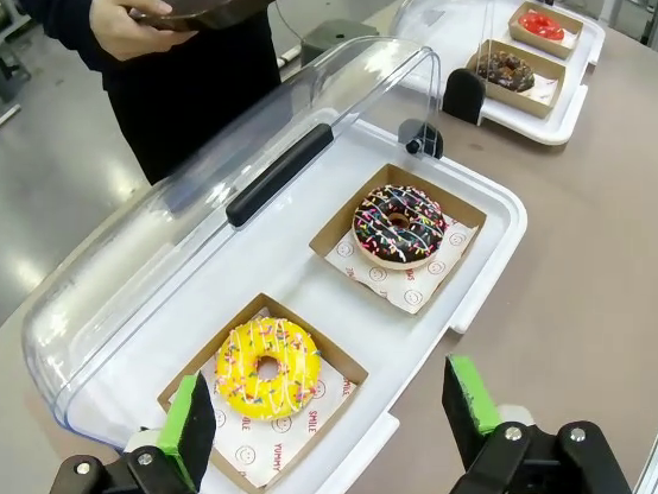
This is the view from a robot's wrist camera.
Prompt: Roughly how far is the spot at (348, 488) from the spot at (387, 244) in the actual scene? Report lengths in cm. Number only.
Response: 22.8

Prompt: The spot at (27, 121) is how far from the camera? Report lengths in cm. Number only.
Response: 224.7

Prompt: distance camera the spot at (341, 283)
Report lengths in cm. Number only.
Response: 43.6

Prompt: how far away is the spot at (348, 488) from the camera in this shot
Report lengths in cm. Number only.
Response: 31.4

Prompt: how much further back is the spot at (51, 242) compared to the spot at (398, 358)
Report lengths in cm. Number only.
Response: 130.9

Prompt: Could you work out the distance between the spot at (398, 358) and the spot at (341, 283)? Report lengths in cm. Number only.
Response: 9.8

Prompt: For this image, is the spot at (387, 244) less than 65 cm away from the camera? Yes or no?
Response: yes

